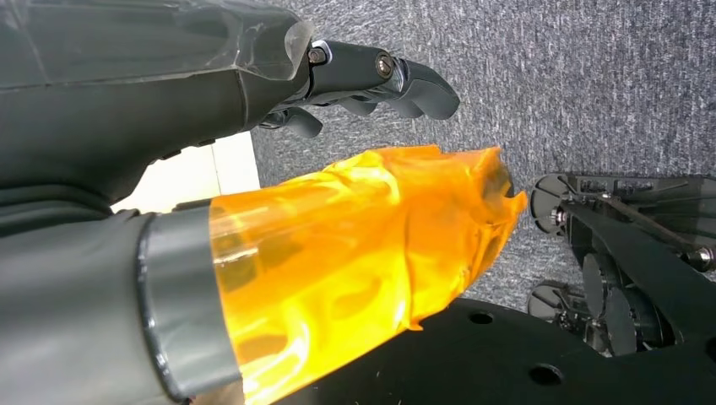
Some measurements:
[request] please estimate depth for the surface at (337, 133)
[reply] I'd say 34.8 in.
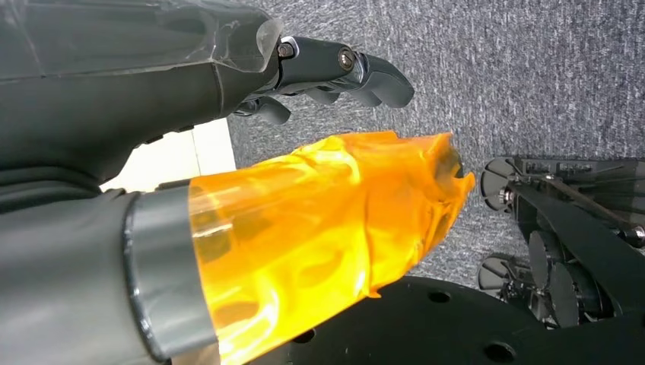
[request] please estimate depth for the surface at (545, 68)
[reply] I'd say 19.9 in.
